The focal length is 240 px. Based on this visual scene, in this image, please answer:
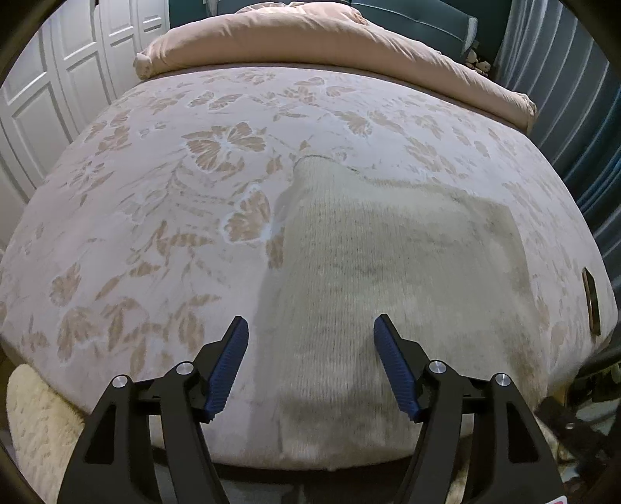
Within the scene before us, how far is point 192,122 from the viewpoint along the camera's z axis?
0.33m

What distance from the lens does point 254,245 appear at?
22.1 cm

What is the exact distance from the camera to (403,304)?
13.4 centimetres

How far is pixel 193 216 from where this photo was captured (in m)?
0.23

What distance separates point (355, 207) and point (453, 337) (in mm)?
114

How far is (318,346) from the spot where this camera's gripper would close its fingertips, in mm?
14

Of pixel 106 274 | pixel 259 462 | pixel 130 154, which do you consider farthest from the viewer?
pixel 130 154

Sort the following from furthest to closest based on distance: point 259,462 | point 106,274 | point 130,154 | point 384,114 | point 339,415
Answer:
point 384,114
point 130,154
point 106,274
point 259,462
point 339,415

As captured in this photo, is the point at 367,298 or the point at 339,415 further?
the point at 367,298

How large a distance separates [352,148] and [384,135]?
0.09 m

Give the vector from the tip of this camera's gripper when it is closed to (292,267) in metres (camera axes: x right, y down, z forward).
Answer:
(-0.011, -0.031, 0.024)

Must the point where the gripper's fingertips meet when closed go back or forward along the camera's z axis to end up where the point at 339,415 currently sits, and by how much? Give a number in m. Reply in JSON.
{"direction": "back", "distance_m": 0.025}

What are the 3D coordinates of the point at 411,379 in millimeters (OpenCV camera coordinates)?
(35, 41, 70)

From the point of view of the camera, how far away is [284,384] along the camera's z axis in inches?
4.65

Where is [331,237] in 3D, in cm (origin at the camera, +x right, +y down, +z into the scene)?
(1.3, -1.5, 15.6)

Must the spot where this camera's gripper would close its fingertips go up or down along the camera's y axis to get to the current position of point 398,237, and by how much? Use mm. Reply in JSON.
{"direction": "up", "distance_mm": 51}

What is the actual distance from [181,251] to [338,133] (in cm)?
28.9

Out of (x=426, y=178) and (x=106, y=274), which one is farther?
(x=426, y=178)

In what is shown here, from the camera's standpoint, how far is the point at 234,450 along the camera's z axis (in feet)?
0.44

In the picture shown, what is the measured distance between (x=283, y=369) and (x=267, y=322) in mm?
67

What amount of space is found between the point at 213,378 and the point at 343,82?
674 millimetres

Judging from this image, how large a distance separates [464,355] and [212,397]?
0.14m

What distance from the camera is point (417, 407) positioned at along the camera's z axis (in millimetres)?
60

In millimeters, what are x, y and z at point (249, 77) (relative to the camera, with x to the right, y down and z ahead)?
(-158, -477, 469)

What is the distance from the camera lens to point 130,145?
29.1 centimetres

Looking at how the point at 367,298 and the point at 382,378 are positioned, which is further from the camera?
the point at 367,298

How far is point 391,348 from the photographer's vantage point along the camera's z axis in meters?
0.09
